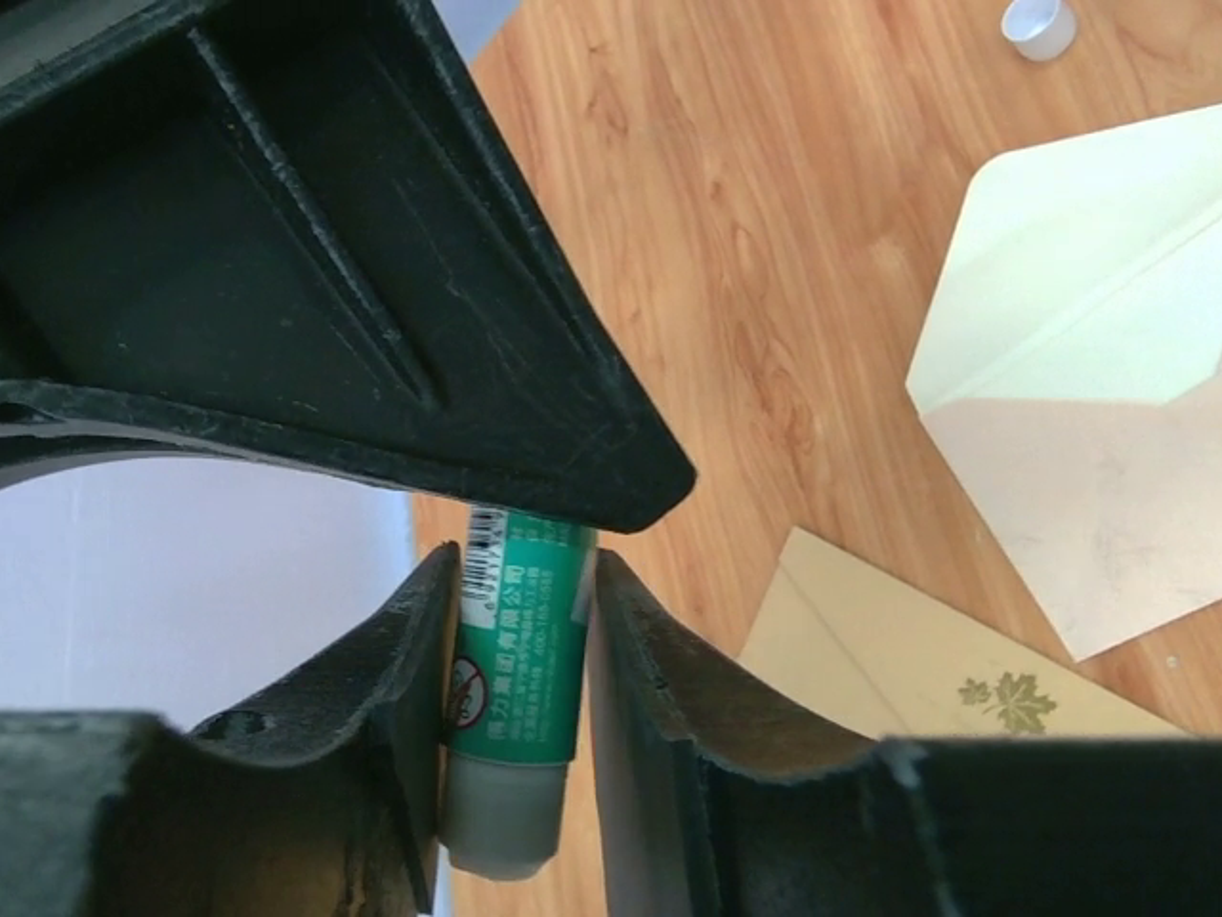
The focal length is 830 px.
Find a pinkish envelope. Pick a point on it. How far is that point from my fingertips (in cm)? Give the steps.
Where the fingertips would meet: at (526, 563), depth ≈ 14.9 cm
Pinkish envelope: at (1117, 377), depth ≈ 29.5 cm
Forward = object depth − fingertip depth = 29.5 − 14.9 = 14.6 cm
Right of the fingertips ≈ 21.2 cm
Down from the fingertips ≈ -5.0 cm
Distance = √(forward² + right² + down²) = √(14.6² + 21.2² + (-5.0)²) = 26.2 cm
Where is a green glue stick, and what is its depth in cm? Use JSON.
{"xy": [527, 558], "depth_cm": 11.2}
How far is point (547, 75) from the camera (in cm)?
58.8
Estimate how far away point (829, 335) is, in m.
0.389
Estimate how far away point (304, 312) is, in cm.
9.8
